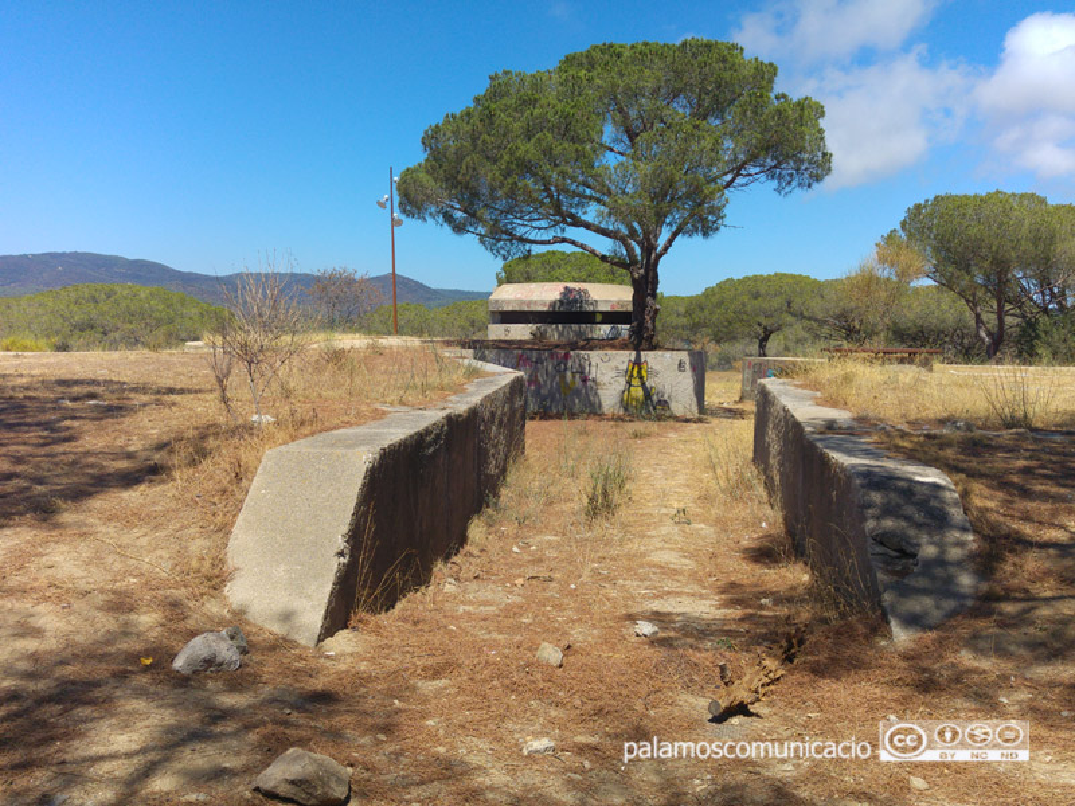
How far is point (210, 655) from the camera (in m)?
2.55
